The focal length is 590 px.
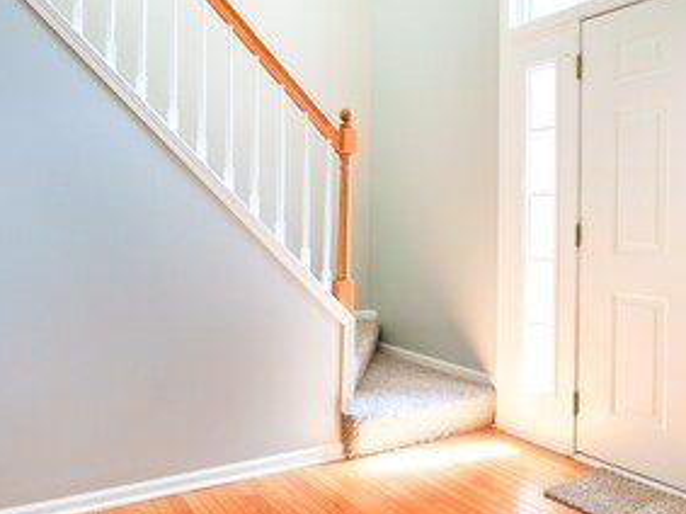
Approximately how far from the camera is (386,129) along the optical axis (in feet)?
13.8

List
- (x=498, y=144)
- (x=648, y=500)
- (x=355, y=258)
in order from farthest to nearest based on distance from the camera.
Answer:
(x=355, y=258) → (x=498, y=144) → (x=648, y=500)

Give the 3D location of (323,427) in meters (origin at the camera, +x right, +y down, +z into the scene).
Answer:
(-0.12, 0.81, 2.98)

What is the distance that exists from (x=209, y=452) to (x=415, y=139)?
7.72 feet

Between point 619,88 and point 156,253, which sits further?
point 619,88

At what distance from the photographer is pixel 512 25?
328 cm

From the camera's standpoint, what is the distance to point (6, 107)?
2.04m

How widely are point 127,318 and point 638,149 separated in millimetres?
2360

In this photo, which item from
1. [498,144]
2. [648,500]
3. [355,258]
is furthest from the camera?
[355,258]

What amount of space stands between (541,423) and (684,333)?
0.87 m

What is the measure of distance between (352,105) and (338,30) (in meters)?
0.55

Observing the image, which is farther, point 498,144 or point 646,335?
point 498,144

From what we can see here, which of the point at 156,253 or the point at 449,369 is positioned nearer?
the point at 156,253

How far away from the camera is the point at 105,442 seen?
2385mm

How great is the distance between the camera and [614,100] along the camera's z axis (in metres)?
2.90

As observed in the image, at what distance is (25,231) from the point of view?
2.13 m

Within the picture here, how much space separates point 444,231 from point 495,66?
1.02 metres

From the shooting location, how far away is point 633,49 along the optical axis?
9.19 ft

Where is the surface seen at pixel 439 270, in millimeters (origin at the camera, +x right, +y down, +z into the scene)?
(568, 60, 3845)

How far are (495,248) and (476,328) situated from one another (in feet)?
1.63

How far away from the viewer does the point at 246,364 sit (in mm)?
2697

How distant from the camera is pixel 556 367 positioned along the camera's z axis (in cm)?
324

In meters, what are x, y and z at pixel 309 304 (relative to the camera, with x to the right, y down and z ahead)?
(-0.18, 0.21, 2.84)
